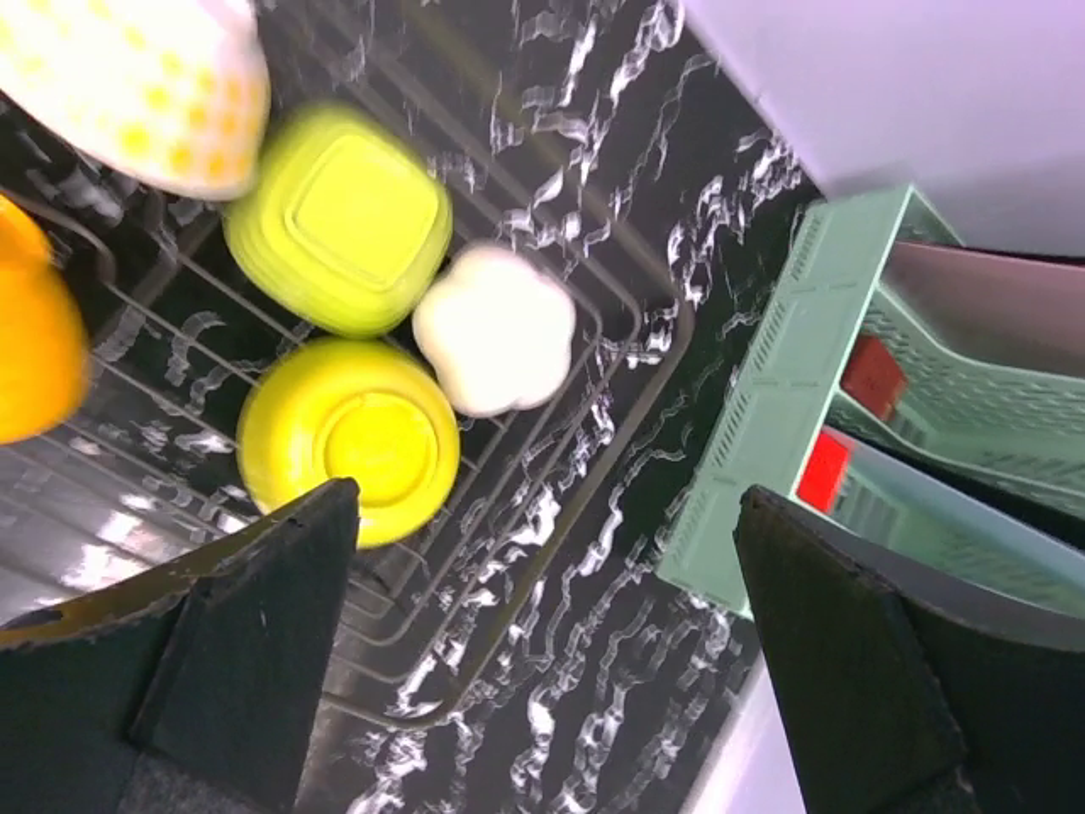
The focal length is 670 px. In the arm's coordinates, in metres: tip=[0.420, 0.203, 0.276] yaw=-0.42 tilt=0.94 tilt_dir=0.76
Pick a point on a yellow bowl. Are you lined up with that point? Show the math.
Yellow bowl: at (348, 407)
Spot straight below the gripper: (365, 447)
Error right in the picture: about -0.008 m
Error up in the picture: about 0.020 m
Picture right, in the arm's axes = (cos(yaw), sin(yaw)) = (cos(-0.42), sin(-0.42)) = (0.913, -0.408)
Picture up, in the arm's axes = (-sin(yaw), cos(yaw)) = (0.408, 0.913)
Move = error right * picture right + error up * picture up = -0.008 * (0.913, -0.408) + 0.020 * (0.408, 0.913) = (0.001, 0.022) m
Target = tip + move = (0.420, 0.203) + (0.001, 0.022) = (0.421, 0.225) m
Length of the move = sqrt(0.001^2 + 0.022^2) = 0.022 m
Lined up (within 0.02 m)? 0.022 >= 0.02, so no
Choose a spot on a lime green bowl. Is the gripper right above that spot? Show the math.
Lime green bowl: at (341, 233)
Spot straight below the gripper: (365, 447)
Error right in the picture: about -0.010 m
Error up in the picture: about 0.100 m
Picture right, in the arm's axes = (cos(yaw), sin(yaw)) = (cos(-0.42), sin(-0.42)) = (0.913, -0.408)
Picture up, in the arm's axes = (-sin(yaw), cos(yaw)) = (0.408, 0.913)
Move = error right * picture right + error up * picture up = -0.010 * (0.913, -0.408) + 0.100 * (0.408, 0.913) = (0.032, 0.095) m
Target = tip + move = (0.420, 0.203) + (0.032, 0.095) = (0.452, 0.298) m
Length of the move = sqrt(0.032^2 + 0.095^2) = 0.100 m
Lined up (within 0.02 m)? 0.100 >= 0.02, so no
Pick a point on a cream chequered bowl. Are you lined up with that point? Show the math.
Cream chequered bowl: at (153, 85)
Spot straight below the gripper: (365, 447)
Error right in the picture: about -0.082 m
Error up in the picture: about 0.137 m
Picture right, in the arm's axes = (cos(yaw), sin(yaw)) = (cos(-0.42), sin(-0.42)) = (0.913, -0.408)
Picture up, in the arm's axes = (-sin(yaw), cos(yaw)) = (0.408, 0.913)
Move = error right * picture right + error up * picture up = -0.082 * (0.913, -0.408) + 0.137 * (0.408, 0.913) = (-0.019, 0.159) m
Target = tip + move = (0.420, 0.203) + (-0.019, 0.159) = (0.401, 0.362) m
Length of the move = sqrt((-0.019)^2 + 0.159^2) = 0.160 m
Lined up (within 0.02 m)? 0.160 >= 0.02, so no
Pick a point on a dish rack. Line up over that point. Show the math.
Dish rack: at (129, 484)
Spot straight below the gripper: (365, 447)
Error right in the picture: about -0.103 m
Error up in the picture: about -0.019 m
Picture right, in the arm's axes = (cos(yaw), sin(yaw)) = (cos(-0.42), sin(-0.42)) = (0.913, -0.408)
Picture up, in the arm's axes = (-sin(yaw), cos(yaw)) = (0.408, 0.913)
Move = error right * picture right + error up * picture up = -0.103 * (0.913, -0.408) + (-0.019) * (0.408, 0.913) = (-0.102, 0.025) m
Target = tip + move = (0.420, 0.203) + (-0.102, 0.025) = (0.318, 0.228) m
Length of the move = sqrt((-0.102)^2 + 0.025^2) = 0.105 m
Lined up before moving (within 0.02 m)? 0.105 >= 0.02, so no
